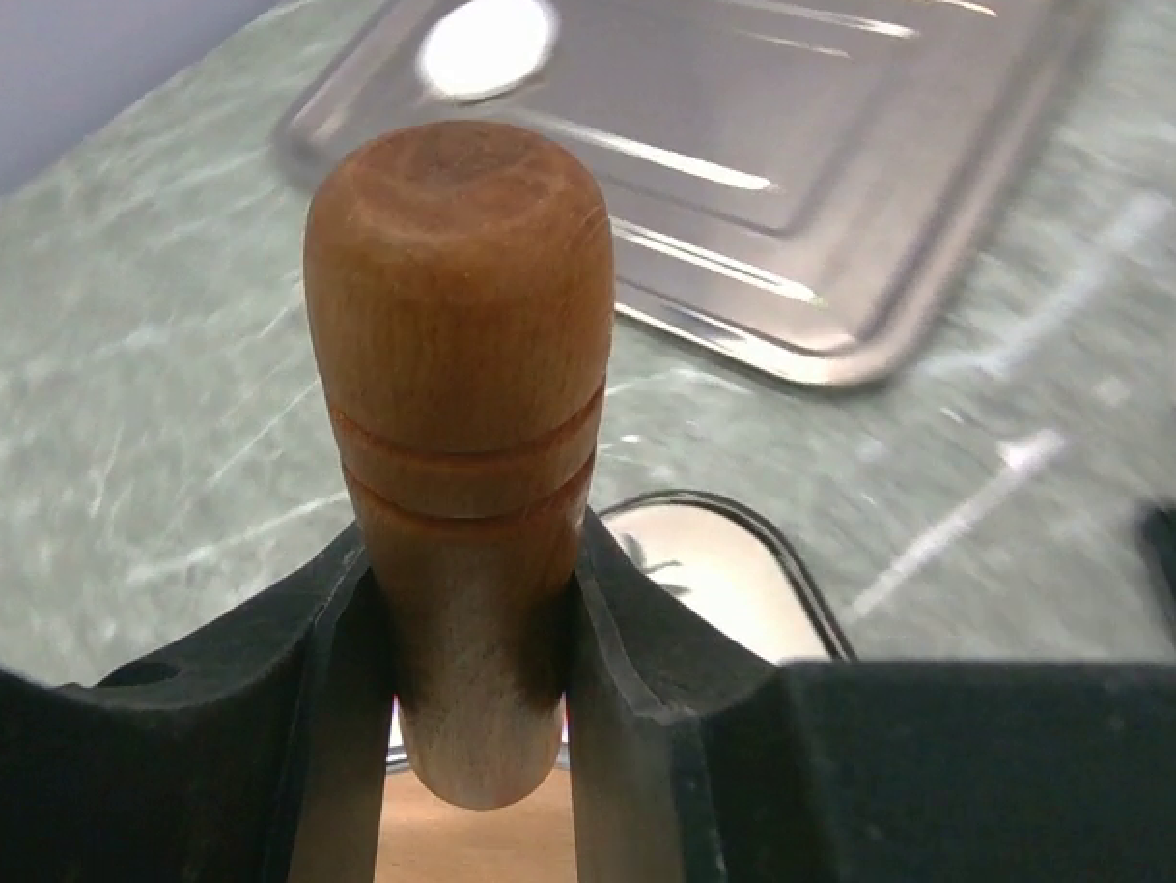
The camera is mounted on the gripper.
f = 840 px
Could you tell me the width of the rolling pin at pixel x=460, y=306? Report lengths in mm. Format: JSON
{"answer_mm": 27}
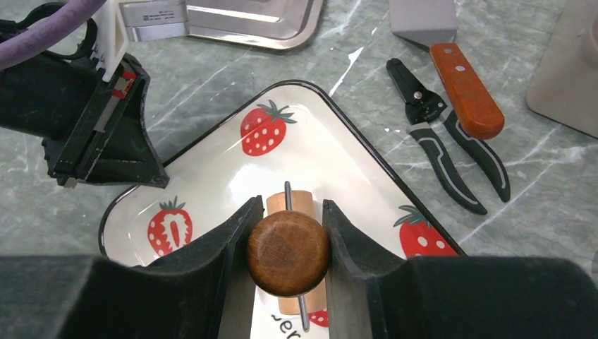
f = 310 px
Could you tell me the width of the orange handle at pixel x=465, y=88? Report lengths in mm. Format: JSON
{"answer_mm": 28}
